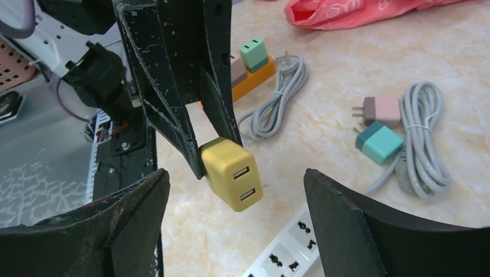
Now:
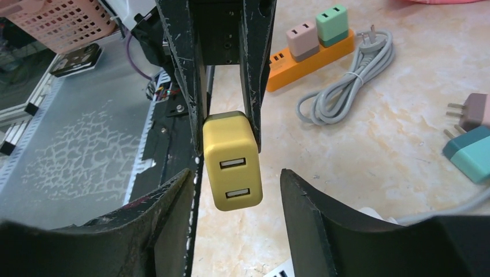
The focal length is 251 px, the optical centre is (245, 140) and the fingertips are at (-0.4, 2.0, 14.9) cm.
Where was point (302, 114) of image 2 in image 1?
[242, 133]
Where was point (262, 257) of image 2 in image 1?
[230, 268]
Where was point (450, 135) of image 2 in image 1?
[357, 131]
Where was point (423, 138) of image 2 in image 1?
[340, 137]
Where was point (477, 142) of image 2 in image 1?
[375, 134]
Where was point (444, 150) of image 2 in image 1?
[355, 143]
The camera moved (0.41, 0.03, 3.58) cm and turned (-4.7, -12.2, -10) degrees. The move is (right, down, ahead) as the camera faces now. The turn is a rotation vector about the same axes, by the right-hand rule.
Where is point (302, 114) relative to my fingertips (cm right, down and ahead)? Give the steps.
Match in image 1: (242, 133)
Lens distortion: small
Without the rotation = (242, 133) rotated by (4.7, 12.2, 10) degrees = (299, 116)
Disparity in x = 299 - 302 = -3 px, too small to triangulate
Estimated depth ≈ 35.8 cm
Right of the camera = (x - centre x) * depth / focal length = (302 - 245) * 35.8 / 251 = 8.1 cm
Down from the camera = (y - centre y) * depth / focal length = (114 - 140) * 35.8 / 251 = -3.7 cm
From the fingertips = (right, down, depth) - fingertips = (8.1, -3.7, 35.8) - (-0.4, 2.0, 14.9) = (8.5, -5.7, 20.9) cm
Would the fingertips close on that exact spot? no
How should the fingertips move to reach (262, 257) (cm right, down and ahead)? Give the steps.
Match in image 1: (230, 268)
Lens distortion: small, but the parallax is too slight for a reliable depth
Estimated depth ≈ 29.0 cm
Right of the camera = (x - centre x) * depth / focal length = (262 - 245) * 29.0 / 251 = 2.0 cm
Down from the camera = (y - centre y) * depth / focal length = (257 - 140) * 29.0 / 251 = 13.5 cm
From the fingertips = (right, down, depth) - fingertips = (2.0, 13.5, 29.0) - (-0.4, 2.0, 14.9) = (2.4, 11.5, 14.1) cm
Would the fingertips close on that exact spot? no
